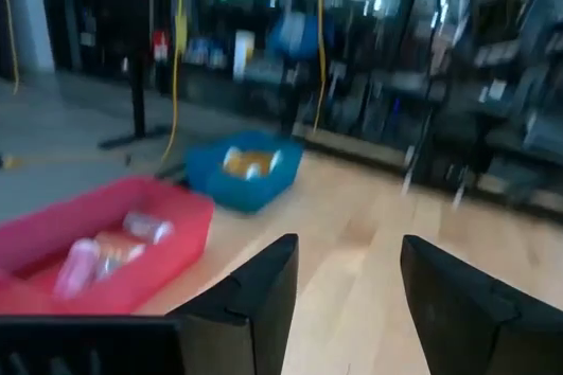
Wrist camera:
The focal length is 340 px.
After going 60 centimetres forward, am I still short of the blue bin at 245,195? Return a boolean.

False

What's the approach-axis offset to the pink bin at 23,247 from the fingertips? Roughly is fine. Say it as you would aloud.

Eighteen centimetres.

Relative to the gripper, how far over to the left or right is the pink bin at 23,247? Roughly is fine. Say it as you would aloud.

Left twenty-eight centimetres.

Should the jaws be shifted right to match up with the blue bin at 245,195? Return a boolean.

False

